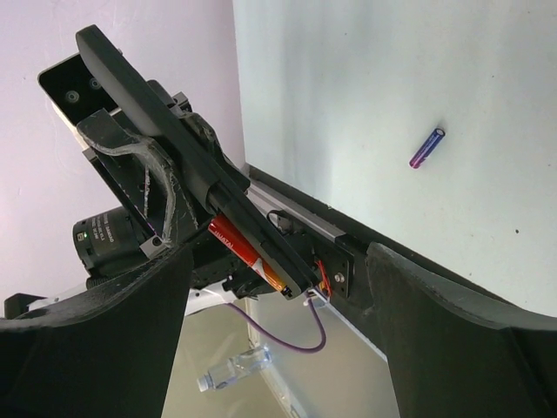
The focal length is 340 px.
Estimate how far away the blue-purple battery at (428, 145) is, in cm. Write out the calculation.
True span ≈ 4.4 cm
Edge pixels: (412, 167), (442, 129)
Span in the image = √((442 − 412)² + (167 − 129)²) = 48 px
Distance = focal length × true span ÷ span in the image = 340 × 4.4 ÷ 48 = 31.2 cm
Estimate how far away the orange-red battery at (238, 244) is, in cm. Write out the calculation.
True span ≈ 4.2 cm
Edge pixels: (213, 220), (283, 289)
Span in the image = √((283 − 213)² + (289 − 220)²) = 98 px
Distance = focal length × true span ÷ span in the image = 340 × 4.2 ÷ 98 = 14.6 cm
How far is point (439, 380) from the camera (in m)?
0.082
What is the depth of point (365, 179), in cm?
39.9
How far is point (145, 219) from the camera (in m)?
0.198
